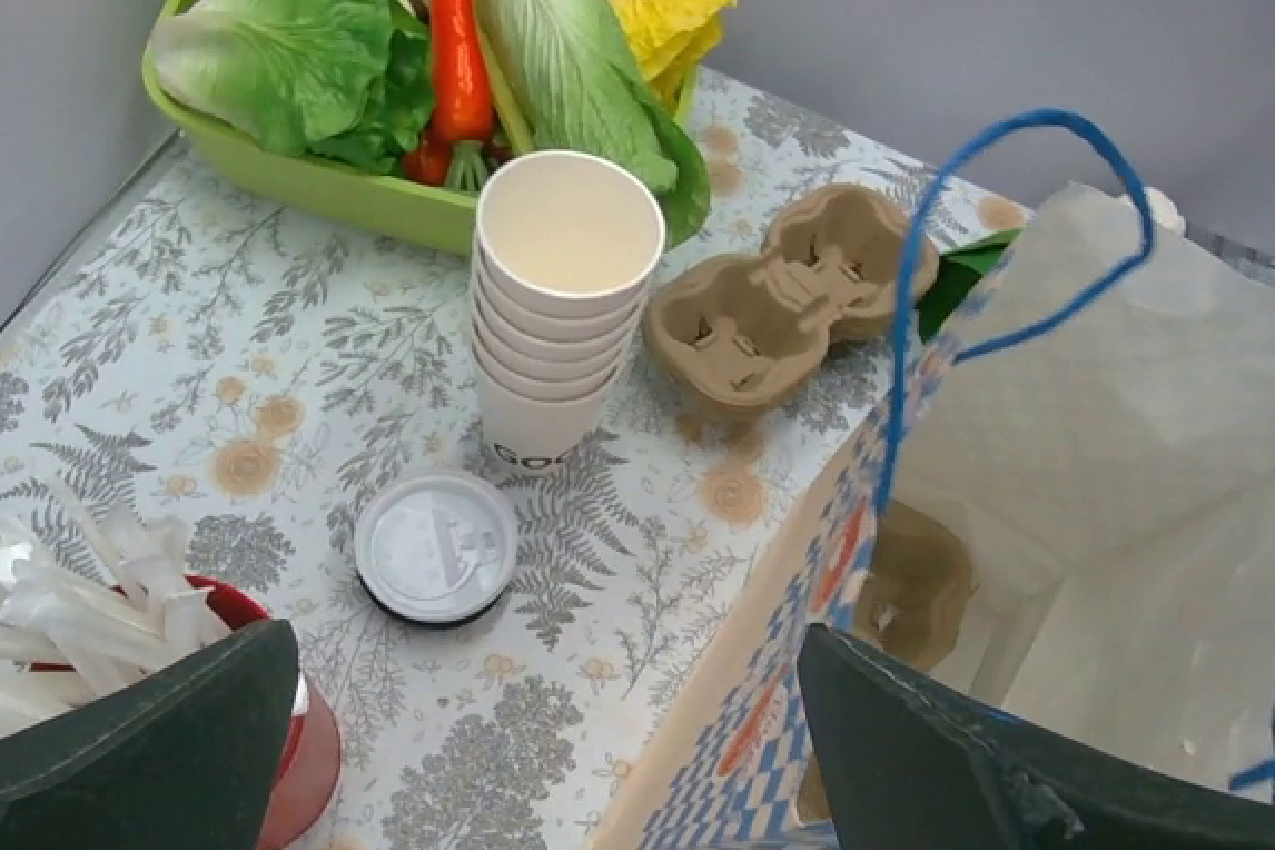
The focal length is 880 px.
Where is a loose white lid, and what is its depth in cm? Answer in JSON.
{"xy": [439, 546], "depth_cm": 51.0}
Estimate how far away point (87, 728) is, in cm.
9.4
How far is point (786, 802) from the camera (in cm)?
24.0
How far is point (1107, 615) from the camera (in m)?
0.442
